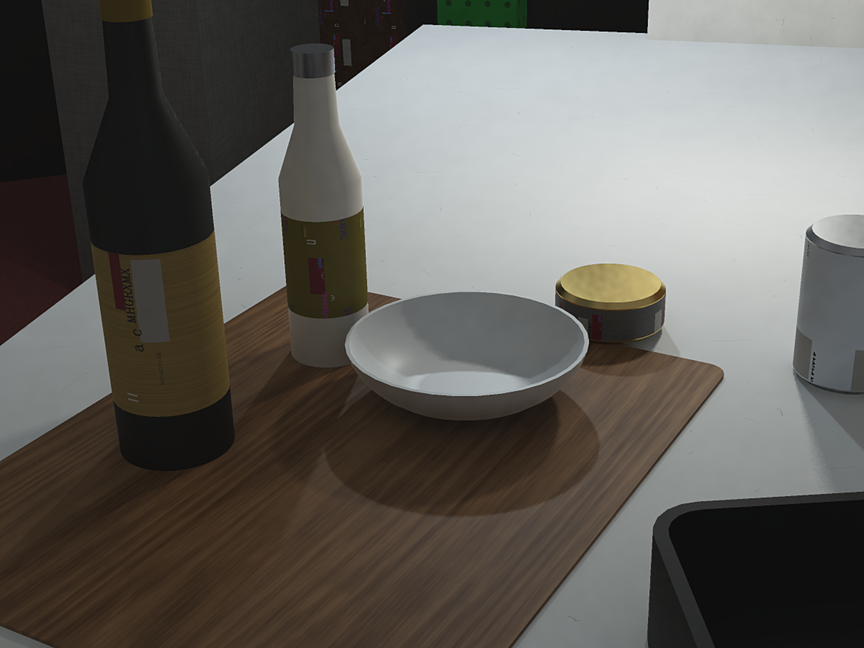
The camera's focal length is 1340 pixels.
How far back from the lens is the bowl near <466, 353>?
Around 99.2 cm
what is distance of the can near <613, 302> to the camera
Around 100.0 cm
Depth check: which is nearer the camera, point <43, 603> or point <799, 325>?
Point <43, 603>
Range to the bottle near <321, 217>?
Around 94.1 cm
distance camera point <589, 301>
Around 100.4 cm
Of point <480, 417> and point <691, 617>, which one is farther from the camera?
Point <480, 417>
